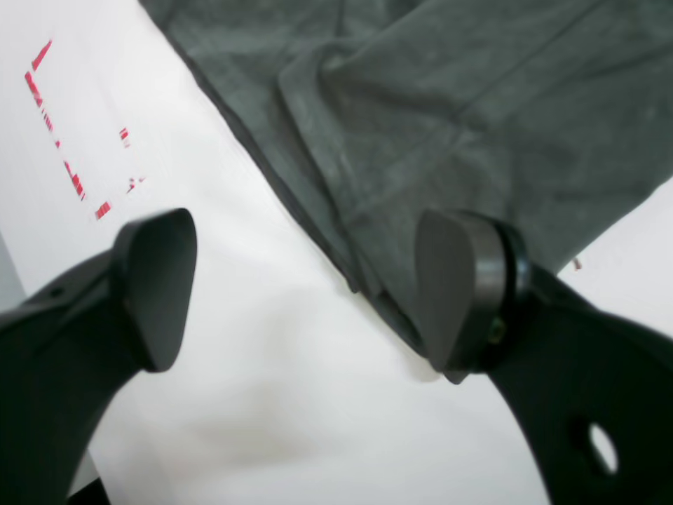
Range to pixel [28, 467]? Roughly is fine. That's 6 cm.
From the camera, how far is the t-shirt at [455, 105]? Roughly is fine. Somewhere near 16 cm.
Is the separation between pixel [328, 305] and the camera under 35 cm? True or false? true
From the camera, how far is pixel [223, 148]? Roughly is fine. Somewhere near 25 cm.
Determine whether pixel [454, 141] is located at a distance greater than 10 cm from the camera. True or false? true
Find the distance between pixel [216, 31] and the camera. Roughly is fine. The depth is 23 cm.
